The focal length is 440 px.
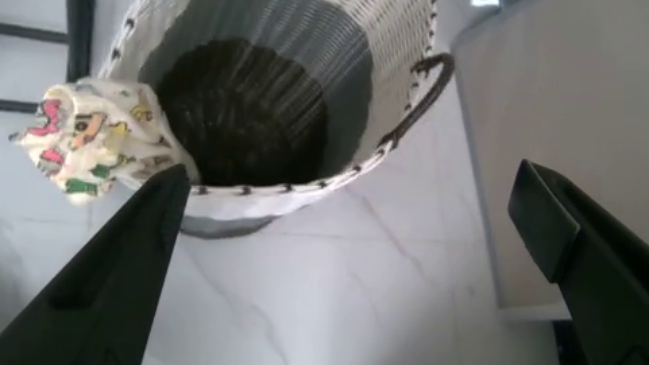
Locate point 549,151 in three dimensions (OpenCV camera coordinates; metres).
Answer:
(0.538, -0.074, 1.053)

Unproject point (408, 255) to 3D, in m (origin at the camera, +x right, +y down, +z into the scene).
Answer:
(0.192, 0.169, 1.019)

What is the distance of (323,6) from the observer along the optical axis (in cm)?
73.1

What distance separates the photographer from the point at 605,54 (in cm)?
97.8

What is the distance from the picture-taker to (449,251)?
1.084 metres

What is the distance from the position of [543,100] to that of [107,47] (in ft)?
3.220

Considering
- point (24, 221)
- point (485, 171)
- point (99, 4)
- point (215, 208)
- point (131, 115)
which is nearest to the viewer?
point (131, 115)

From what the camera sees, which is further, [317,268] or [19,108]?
[317,268]

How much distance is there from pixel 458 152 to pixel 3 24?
3.396 feet

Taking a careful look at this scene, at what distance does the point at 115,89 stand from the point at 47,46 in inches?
22.02

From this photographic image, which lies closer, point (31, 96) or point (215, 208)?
point (215, 208)

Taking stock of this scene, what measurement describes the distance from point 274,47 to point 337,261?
0.450 meters

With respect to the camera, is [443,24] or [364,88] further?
[443,24]

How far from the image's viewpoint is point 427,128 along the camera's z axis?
1165 mm

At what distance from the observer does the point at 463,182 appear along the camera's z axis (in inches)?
46.09

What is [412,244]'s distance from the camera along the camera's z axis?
1.032 meters

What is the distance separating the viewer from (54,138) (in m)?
0.313

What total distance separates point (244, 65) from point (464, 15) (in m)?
0.850

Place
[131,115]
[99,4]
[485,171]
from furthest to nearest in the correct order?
1. [485,171]
2. [99,4]
3. [131,115]

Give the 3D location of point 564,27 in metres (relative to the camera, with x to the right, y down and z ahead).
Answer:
(0.574, -0.372, 1.054)

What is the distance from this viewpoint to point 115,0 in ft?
2.752

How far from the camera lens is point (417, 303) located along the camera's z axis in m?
0.999

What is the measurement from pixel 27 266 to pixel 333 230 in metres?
0.556
